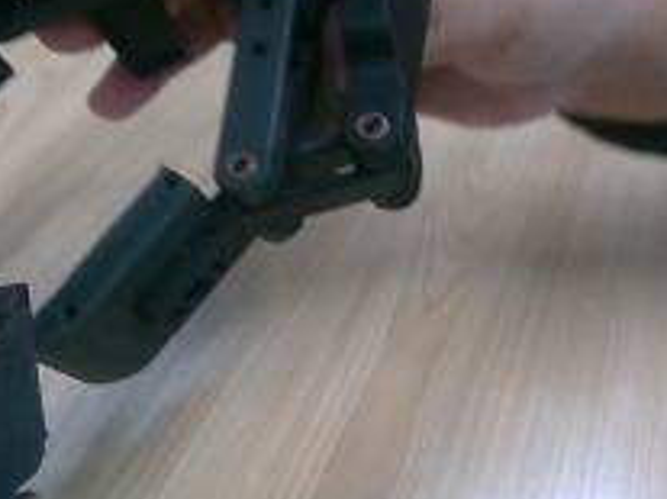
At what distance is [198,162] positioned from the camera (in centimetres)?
32.8

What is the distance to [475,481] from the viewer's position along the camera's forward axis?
23.4 cm

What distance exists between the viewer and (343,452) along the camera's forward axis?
234 millimetres

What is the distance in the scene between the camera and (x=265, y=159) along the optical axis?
0.12m

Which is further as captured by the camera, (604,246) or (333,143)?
(604,246)

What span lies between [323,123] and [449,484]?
15.0 centimetres

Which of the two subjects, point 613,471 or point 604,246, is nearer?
point 613,471

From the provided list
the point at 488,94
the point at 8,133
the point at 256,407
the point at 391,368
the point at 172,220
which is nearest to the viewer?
the point at 172,220

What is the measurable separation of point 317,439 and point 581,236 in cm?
17.1

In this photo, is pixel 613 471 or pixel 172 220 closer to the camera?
pixel 172 220

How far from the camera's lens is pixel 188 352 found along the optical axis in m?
0.25

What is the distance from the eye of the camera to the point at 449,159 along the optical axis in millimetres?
359

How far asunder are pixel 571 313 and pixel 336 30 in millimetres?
200

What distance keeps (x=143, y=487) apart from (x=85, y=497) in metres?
0.02

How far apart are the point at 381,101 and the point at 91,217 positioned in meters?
0.20

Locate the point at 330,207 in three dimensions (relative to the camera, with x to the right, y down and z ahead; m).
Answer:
(-0.001, -0.007, 0.125)

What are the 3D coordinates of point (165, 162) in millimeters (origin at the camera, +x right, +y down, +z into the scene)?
(-78, -40, 324)

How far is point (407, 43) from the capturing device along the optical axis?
131mm

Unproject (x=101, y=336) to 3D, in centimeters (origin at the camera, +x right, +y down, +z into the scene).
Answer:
(-3.9, 1.5, 11.4)

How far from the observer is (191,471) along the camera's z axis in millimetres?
221

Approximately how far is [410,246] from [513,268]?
4.6 centimetres

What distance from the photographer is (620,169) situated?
377 mm

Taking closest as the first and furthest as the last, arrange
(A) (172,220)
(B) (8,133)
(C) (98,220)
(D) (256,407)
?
(A) (172,220)
(D) (256,407)
(C) (98,220)
(B) (8,133)
